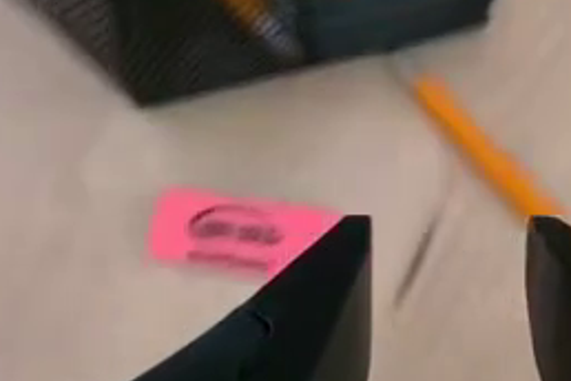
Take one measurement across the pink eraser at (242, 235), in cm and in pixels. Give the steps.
Actual size ≈ 2.0 cm
Edge pixels: (237, 270), (249, 197)
Size in the image = √((249 − 237)² + (270 − 197)²) = 74 px
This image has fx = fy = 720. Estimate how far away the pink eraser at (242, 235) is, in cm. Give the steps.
Depth = focal length × actual size / size in the image = 720 × 2.0 / 74 = 19.5 cm
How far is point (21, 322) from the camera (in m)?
0.194
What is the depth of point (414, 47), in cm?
21.5
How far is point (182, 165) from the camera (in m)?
0.206
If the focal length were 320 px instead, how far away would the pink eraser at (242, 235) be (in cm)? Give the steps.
Depth = focal length × actual size / size in the image = 320 × 2.0 / 74 = 8.6 cm
